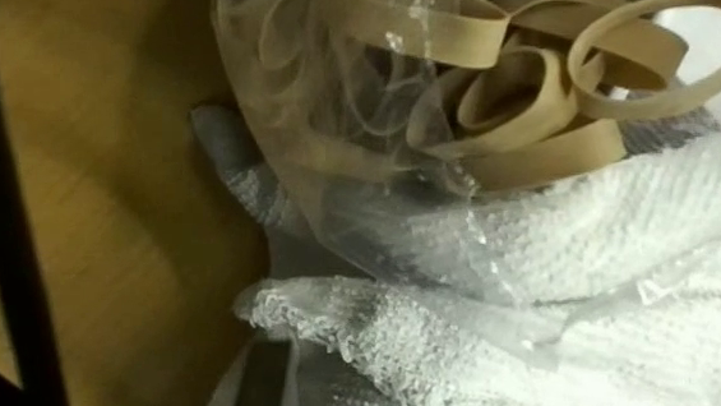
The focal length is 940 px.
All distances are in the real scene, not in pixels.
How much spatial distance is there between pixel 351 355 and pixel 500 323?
0.167 feet

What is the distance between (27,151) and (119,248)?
0.07 meters

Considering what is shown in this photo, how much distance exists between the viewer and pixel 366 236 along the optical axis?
0.31 m

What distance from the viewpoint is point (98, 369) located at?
0.51 m

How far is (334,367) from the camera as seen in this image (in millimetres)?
331

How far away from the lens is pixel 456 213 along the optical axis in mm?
291

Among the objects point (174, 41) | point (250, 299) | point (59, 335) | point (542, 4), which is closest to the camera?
point (542, 4)

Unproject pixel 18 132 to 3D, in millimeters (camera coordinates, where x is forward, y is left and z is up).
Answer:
(466, 166, 34)

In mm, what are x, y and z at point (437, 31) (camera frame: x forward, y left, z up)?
(254, -21, 46)

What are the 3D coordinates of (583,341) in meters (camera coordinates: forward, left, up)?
(0.335, -0.081, -0.050)

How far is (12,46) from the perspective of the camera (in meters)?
0.45

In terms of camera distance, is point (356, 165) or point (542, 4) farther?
point (356, 165)

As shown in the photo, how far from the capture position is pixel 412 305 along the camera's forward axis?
12.21 inches

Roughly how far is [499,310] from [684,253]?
70 millimetres

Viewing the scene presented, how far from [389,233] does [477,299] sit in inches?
1.42

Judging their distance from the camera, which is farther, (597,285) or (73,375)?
(73,375)

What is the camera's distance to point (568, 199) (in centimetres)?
29.2

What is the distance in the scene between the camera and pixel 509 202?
0.29 metres

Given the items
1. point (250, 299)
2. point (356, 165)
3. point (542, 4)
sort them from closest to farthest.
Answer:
point (542, 4) < point (356, 165) < point (250, 299)

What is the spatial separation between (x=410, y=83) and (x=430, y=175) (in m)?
0.03

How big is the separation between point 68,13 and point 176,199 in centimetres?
10.1

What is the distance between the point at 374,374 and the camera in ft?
1.02

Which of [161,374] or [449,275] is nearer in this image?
[449,275]
